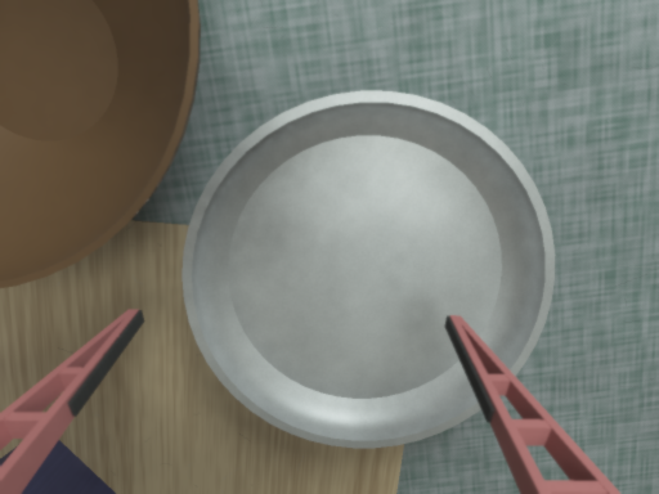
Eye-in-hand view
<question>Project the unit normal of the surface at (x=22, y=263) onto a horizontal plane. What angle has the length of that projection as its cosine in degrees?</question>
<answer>27 degrees</answer>
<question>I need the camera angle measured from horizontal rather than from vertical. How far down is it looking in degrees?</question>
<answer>78 degrees</answer>
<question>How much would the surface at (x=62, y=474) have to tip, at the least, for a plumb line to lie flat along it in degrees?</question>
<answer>0 degrees</answer>
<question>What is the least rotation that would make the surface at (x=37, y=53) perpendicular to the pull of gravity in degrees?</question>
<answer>0 degrees</answer>
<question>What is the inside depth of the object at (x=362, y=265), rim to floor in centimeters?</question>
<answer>1.5 cm</answer>
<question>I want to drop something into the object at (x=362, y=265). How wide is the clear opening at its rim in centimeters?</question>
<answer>14.5 cm</answer>
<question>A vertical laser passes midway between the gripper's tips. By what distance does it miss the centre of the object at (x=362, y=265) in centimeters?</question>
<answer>2.9 cm</answer>
